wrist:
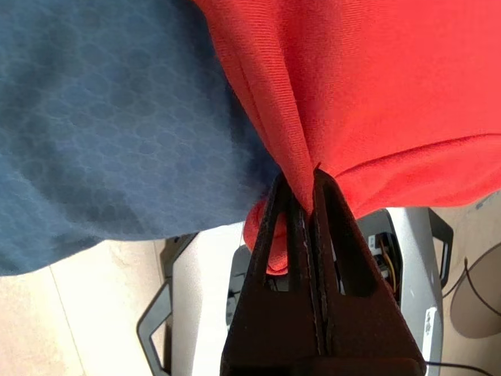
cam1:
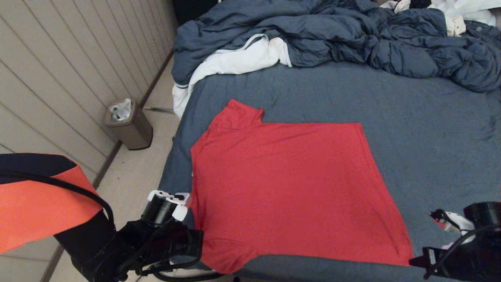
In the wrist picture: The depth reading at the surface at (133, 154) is 133 millimeters.
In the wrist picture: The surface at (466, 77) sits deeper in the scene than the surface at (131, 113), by 26 millimeters.
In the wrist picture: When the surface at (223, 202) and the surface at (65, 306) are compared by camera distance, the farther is the surface at (65, 306).
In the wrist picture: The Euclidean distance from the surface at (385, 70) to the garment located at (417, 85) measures 20 millimeters.
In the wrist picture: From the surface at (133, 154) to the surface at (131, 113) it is 17 millimeters.
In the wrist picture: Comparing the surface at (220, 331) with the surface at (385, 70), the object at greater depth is the surface at (220, 331).
